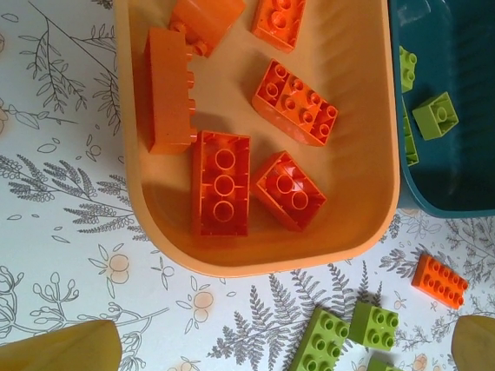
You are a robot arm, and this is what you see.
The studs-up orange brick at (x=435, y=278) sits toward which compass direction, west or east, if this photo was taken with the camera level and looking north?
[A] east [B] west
A

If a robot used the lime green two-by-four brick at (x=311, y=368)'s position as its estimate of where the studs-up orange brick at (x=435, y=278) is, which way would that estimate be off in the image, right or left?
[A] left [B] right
A

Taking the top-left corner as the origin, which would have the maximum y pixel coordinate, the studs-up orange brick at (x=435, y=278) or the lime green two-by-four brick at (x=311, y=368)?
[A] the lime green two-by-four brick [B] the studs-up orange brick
A

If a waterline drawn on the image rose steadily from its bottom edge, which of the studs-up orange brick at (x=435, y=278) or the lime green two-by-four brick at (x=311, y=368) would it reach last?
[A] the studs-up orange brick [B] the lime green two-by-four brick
A

